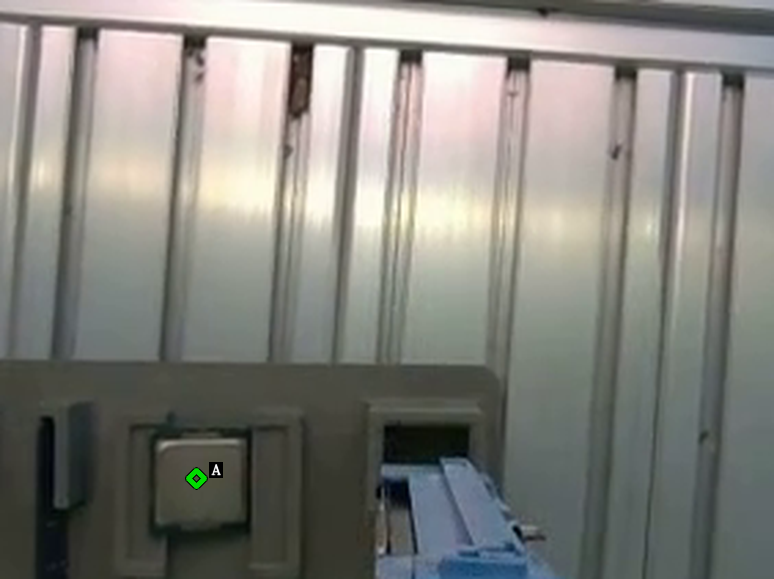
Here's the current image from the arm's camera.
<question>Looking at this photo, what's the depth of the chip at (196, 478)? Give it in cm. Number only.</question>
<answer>38.1</answer>
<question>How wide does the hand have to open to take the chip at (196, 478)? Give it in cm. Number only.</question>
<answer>3.2</answer>
